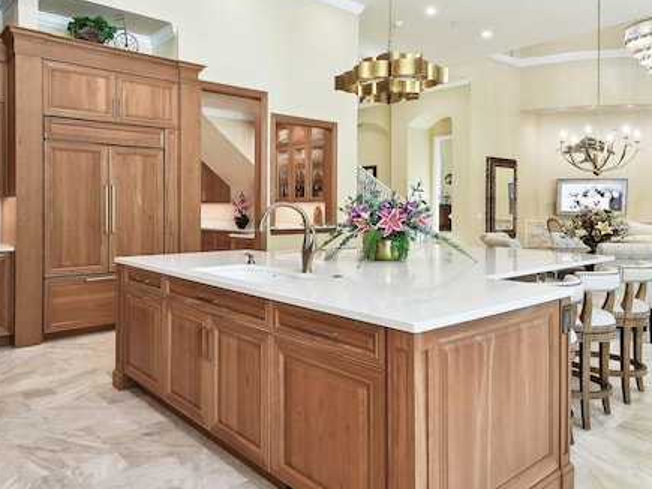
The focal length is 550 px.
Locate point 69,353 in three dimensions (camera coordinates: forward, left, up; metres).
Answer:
(4.45, 2.14, -0.91)

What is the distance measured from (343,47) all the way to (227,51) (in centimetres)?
182

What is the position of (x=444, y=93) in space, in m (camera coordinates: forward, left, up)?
(11.16, -2.36, 3.01)

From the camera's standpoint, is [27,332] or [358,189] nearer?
[27,332]

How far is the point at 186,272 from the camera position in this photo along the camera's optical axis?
2742 millimetres

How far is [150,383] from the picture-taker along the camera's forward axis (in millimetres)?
3131

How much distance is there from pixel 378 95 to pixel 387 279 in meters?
2.25

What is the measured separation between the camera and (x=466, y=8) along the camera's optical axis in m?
7.31

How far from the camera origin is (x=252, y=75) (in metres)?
6.28

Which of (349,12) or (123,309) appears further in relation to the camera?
(349,12)

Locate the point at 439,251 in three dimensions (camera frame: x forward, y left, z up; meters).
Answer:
(4.31, -0.89, -0.06)

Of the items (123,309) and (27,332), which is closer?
(123,309)

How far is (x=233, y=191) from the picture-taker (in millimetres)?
8788

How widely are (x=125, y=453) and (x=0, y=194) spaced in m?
3.18

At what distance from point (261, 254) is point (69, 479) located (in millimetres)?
1783

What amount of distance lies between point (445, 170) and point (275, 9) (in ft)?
25.4

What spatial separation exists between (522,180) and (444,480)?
11.8 meters

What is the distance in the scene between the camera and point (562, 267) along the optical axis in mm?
3112

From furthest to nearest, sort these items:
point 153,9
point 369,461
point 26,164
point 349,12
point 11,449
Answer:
point 349,12
point 153,9
point 26,164
point 11,449
point 369,461

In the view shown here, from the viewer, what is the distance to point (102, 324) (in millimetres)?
5062

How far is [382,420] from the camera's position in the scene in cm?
172

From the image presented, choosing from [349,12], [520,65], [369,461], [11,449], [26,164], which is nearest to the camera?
[369,461]

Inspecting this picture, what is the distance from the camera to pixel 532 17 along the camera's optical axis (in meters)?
7.73
